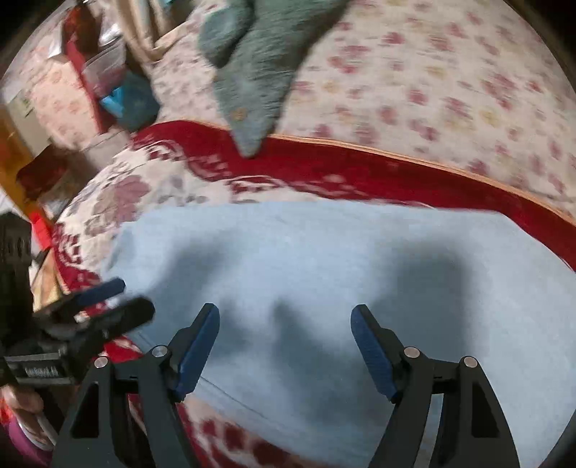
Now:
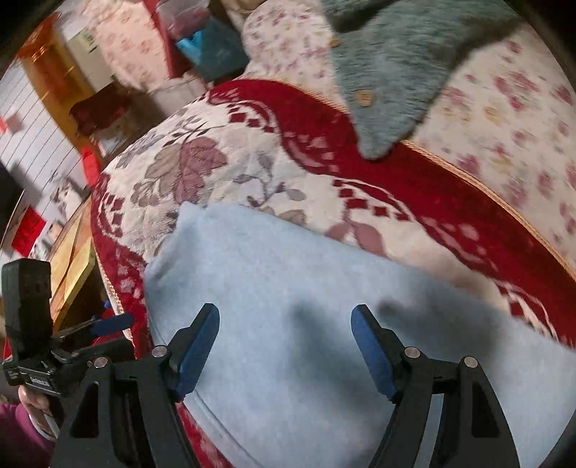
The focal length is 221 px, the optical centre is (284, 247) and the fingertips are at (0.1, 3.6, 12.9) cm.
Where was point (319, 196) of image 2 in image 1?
[218, 195]
